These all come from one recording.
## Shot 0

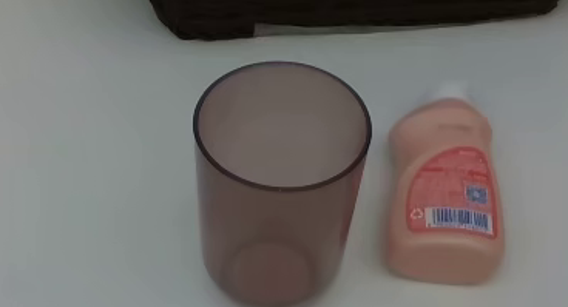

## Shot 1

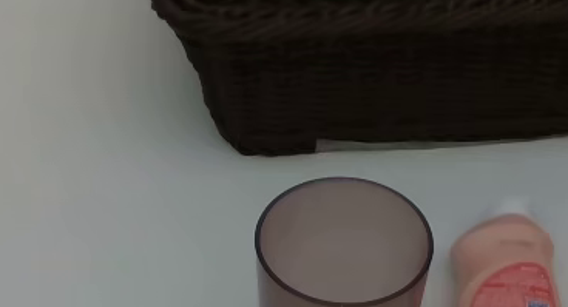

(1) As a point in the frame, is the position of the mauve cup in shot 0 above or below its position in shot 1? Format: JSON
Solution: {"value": "above"}
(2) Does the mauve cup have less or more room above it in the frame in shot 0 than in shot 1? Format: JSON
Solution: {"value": "less"}
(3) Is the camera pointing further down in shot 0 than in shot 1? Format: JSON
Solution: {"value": "yes"}
